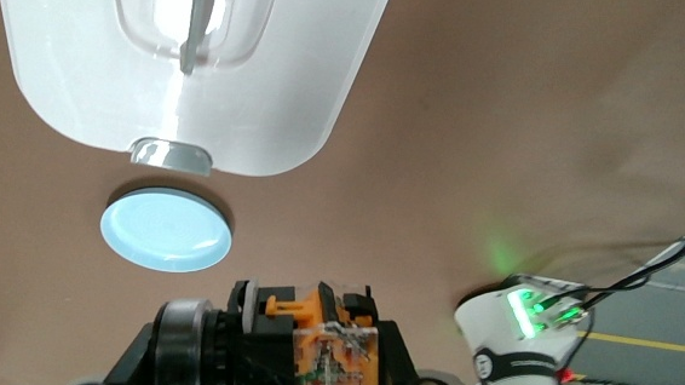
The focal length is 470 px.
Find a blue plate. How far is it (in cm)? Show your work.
Position in the image: (161, 228)
Edges: (101, 230), (230, 230)
Size in pixels = 230 − 101 = 129 px
Actual size ≈ 18.7 cm
Distance from the camera = focal length × actual size ÷ size in pixels = 470 × 18.7 ÷ 129 = 68.1 cm
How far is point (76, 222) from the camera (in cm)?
68.1
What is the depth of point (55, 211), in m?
0.67
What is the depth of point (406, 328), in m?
0.92
